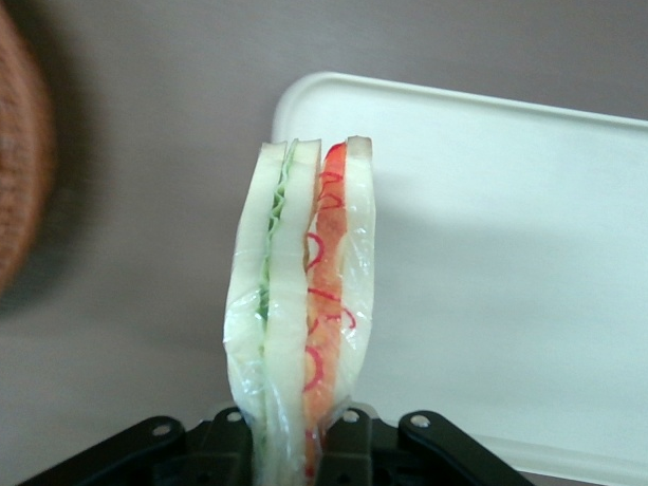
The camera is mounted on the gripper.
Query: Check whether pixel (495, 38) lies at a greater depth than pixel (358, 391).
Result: no
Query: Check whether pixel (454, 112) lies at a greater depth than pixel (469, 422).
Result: no
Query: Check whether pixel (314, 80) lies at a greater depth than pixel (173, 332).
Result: no
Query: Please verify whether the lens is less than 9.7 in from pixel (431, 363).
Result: no
